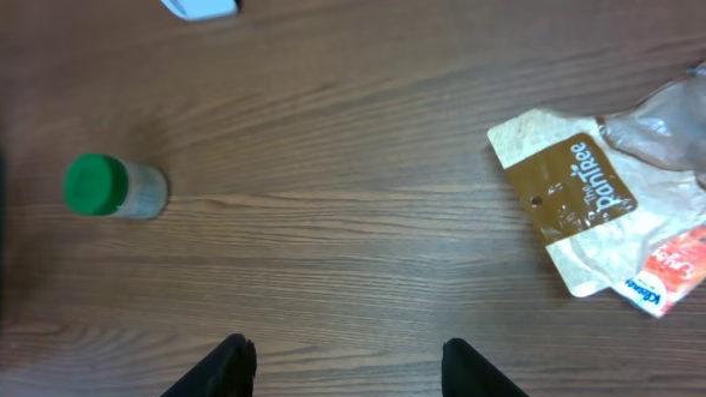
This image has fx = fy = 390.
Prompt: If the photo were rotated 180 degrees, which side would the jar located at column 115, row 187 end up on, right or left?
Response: right

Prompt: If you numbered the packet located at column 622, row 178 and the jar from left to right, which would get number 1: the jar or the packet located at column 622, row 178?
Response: the jar

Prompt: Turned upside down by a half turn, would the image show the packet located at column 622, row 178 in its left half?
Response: yes

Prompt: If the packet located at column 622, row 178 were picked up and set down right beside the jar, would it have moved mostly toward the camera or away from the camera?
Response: away from the camera

